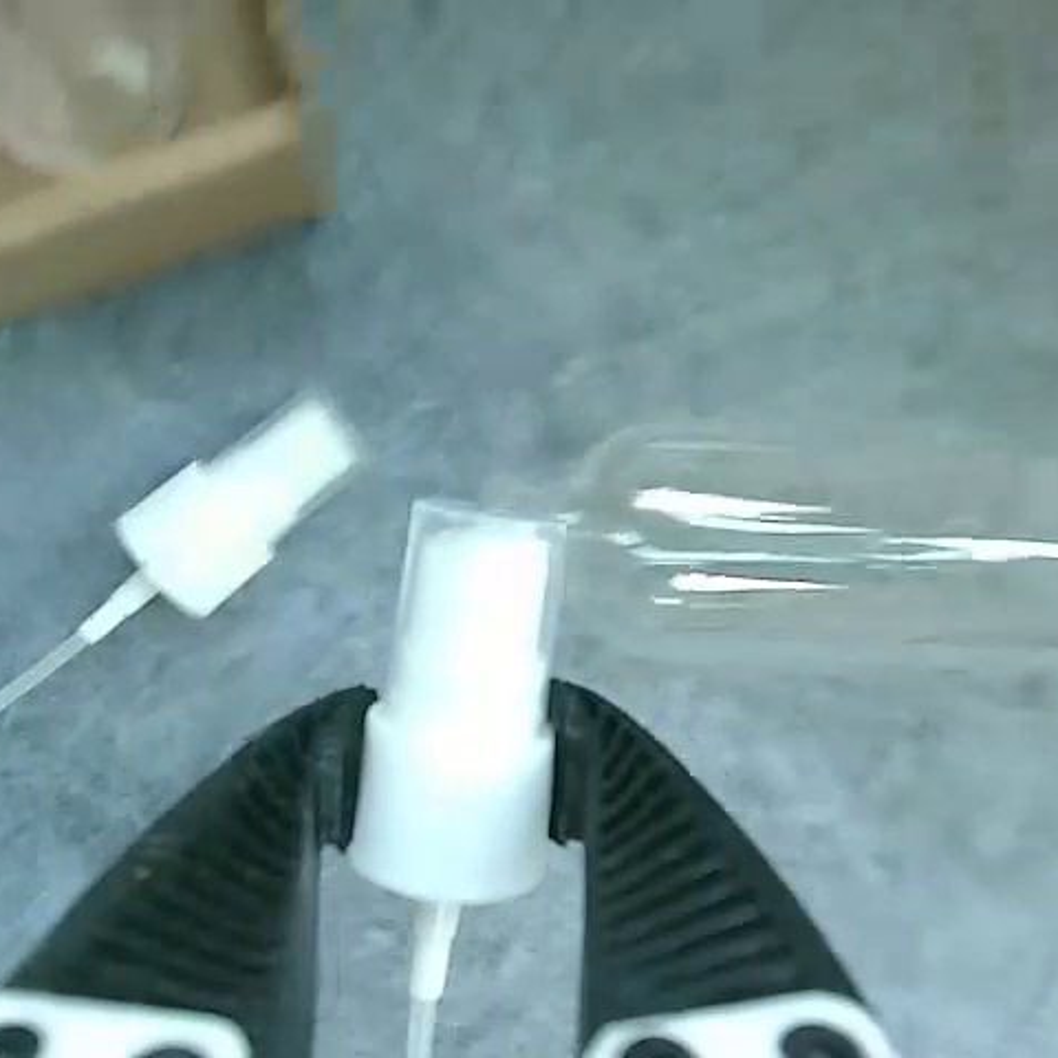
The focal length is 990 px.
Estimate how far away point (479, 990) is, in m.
0.187
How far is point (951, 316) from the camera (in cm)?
18.4
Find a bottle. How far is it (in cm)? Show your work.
Pixel: (867, 538)
Opposite edges: (836, 439), (836, 642)
Size in the image = 642 - 439 = 203 px
Physical size ≈ 3.8 cm
Depth = focal length * physical size / size in the image = 990 * 3.8 / 203 = 18.5 cm
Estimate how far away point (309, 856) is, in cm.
10.0
